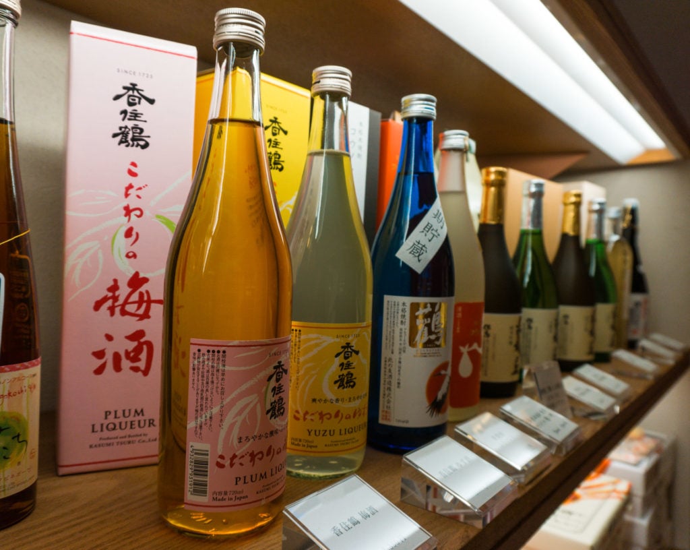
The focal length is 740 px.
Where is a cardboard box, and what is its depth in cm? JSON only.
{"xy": [118, 238], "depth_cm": 54.7}
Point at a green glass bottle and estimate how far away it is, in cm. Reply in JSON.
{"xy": [536, 282], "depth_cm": 108.0}
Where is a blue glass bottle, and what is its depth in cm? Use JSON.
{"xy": [412, 298], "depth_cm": 61.0}
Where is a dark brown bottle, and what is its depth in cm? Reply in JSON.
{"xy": [574, 291], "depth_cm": 121.2}
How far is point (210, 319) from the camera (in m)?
0.471
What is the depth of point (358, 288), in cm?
59.2
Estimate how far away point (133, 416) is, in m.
0.556
